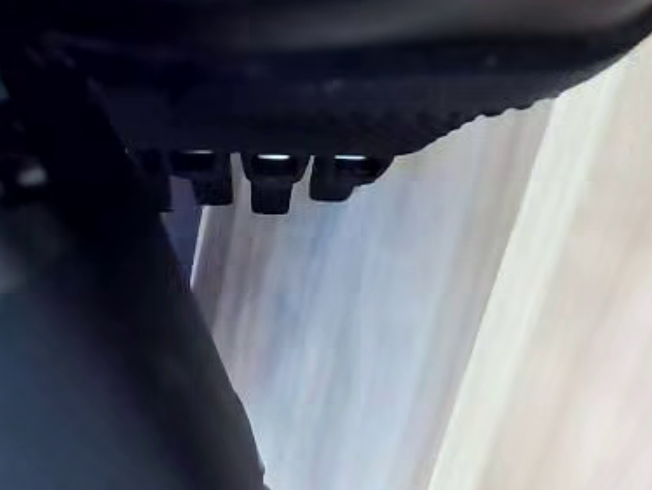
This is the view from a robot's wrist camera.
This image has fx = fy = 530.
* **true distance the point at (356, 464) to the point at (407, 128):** 0.141 m
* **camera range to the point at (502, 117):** 0.170 m
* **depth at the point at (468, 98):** 0.071 m
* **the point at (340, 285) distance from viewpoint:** 0.182 m
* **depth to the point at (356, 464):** 0.184 m
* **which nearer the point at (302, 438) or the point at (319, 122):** the point at (319, 122)
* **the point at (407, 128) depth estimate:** 0.079 m
